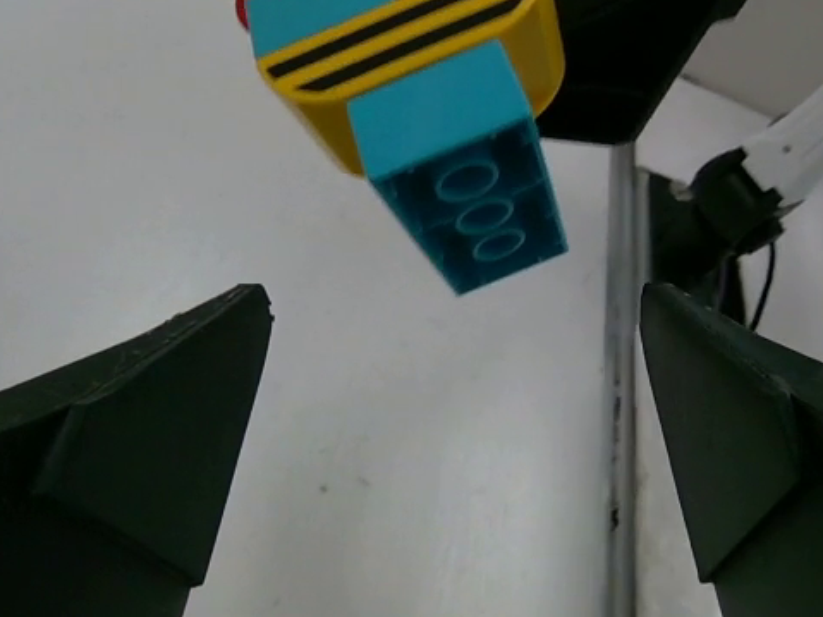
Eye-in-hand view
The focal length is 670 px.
whats the distance to the teal lego near 445,136 from the gripper fingers
Answer: 44 mm
